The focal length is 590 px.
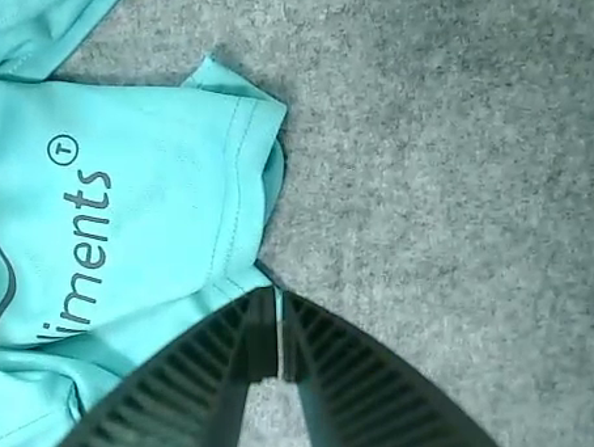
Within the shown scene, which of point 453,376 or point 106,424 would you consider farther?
point 453,376

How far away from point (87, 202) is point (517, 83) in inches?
6.60

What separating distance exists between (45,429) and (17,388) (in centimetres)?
1.9

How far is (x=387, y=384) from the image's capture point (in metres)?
0.10

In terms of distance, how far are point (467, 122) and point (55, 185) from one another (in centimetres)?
15.8

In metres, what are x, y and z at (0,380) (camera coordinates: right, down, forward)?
(-0.114, 0.060, 0.232)

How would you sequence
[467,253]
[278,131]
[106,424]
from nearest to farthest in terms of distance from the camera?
1. [106,424]
2. [278,131]
3. [467,253]

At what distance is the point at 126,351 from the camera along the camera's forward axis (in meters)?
0.25

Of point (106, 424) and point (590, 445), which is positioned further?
point (590, 445)

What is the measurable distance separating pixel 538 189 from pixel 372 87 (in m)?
0.07

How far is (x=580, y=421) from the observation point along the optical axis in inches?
9.63

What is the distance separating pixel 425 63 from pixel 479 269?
0.08 metres

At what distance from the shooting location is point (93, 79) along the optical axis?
9.08 inches

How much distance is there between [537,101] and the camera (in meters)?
0.22

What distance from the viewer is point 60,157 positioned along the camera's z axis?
8.77 inches

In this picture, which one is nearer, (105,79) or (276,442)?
(105,79)

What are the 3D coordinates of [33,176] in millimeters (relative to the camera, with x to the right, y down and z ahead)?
(-99, -18, 226)

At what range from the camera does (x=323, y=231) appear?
236mm

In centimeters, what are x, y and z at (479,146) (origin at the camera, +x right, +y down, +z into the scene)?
(6.9, -2.9, 22.2)

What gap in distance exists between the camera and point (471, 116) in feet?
0.72

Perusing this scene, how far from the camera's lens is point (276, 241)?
0.24 metres

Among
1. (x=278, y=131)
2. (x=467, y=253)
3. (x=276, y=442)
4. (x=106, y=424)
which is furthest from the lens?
(x=276, y=442)

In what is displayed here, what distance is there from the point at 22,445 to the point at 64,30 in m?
0.16
